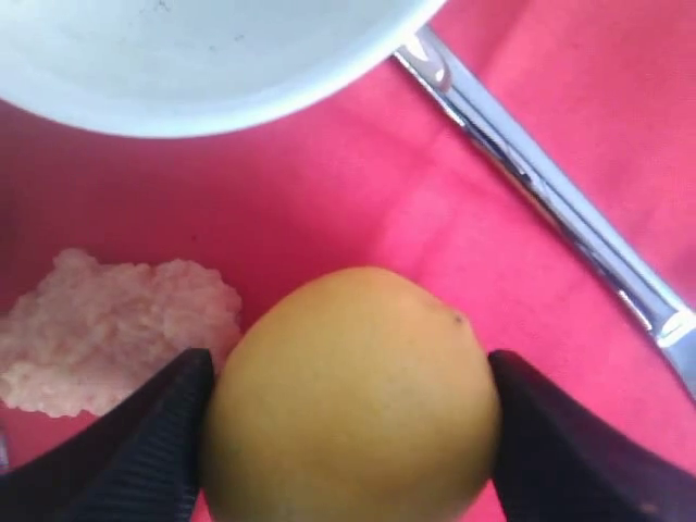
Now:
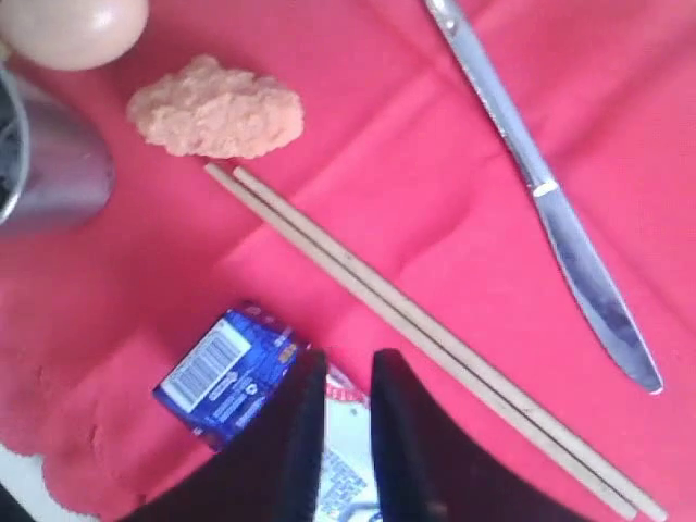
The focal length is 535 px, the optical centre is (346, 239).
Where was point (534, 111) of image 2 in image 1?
[626, 199]
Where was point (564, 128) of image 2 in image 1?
[688, 216]
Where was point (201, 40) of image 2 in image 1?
[69, 219]
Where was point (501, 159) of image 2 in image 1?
[591, 289]
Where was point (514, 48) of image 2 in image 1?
[566, 102]
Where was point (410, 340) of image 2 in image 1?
out of view
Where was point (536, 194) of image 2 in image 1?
[665, 342]
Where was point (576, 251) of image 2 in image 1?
out of view
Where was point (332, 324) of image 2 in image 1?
out of view
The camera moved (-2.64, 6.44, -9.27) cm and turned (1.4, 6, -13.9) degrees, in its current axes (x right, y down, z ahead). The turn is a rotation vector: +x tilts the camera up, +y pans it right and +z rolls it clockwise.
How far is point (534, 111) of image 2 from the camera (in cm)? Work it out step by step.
Same point in image 1: (626, 199)
Lens distortion: small
With the camera's turn undone = (626, 199) rotated by (-1.4, -6, 13.9) degrees = (558, 272)
Shift in y = 272 − 111 = 161 px
Pixels from centre = 272 − 239 = 33 px
Depth = (focal length × move down − pixels from centre × move ahead) ÷ shift = (535 × 6.44 − 33 × (-9.27)) ÷ 161 = (3445.4 − (-305.91)) ÷ 161 = 3751.31 ÷ 161 = 23.3 cm
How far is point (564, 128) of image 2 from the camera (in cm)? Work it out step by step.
Same point in image 1: (688, 216)
Lens distortion: small
With the camera's turn undone = (688, 216) rotated by (-1.4, -6, 13.9) degrees = (609, 302)
Shift in y = 302 − 128 = 174 px
Pixels from centre = 302 − 239 = 63 px
Depth = (focal length × move down − pixels from centre × move ahead) ÷ shift = (535 × 6.44 − 63 × (-9.27)) ÷ 174 = (3445.4 − (-584.01)) ÷ 174 = 4029.41 ÷ 174 = 23.2 cm
